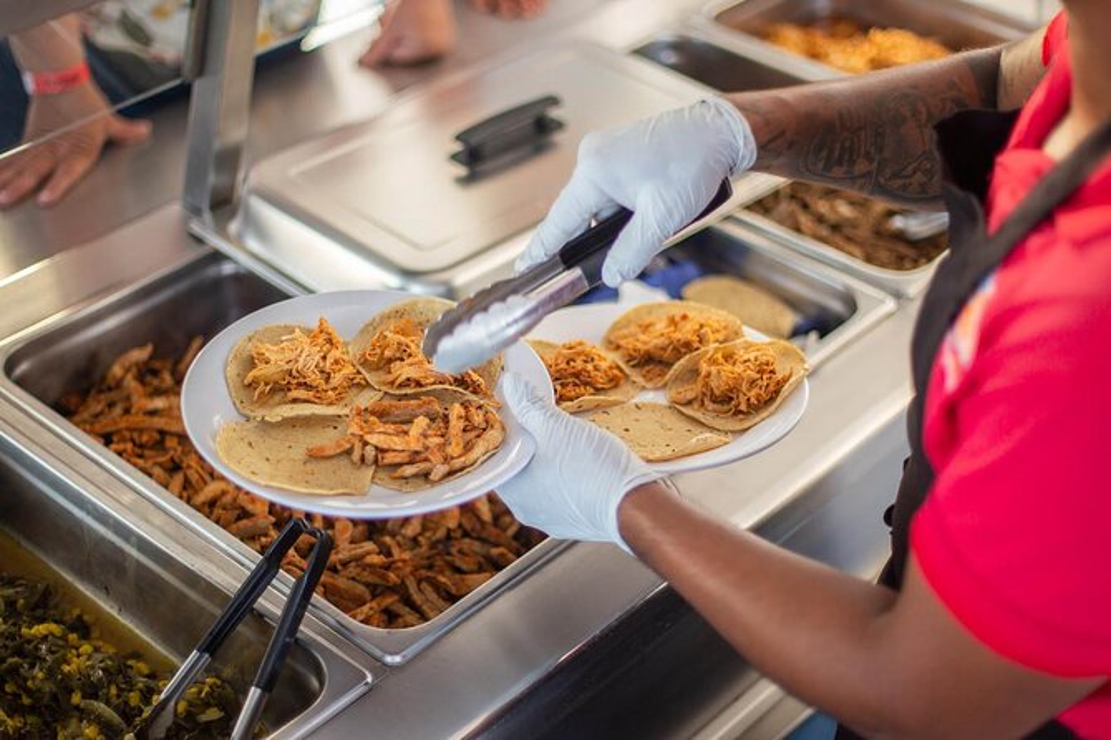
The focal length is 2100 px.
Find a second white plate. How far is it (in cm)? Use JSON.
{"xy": [347, 324], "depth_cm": 159.0}
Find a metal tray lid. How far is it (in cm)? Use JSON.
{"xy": [428, 173], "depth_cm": 191.0}
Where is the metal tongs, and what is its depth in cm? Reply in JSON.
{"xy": [529, 296], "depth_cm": 140.5}
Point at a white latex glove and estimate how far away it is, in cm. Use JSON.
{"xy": [647, 181], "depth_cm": 152.6}
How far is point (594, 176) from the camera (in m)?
1.546
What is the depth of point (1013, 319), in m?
1.165
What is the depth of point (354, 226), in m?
1.834
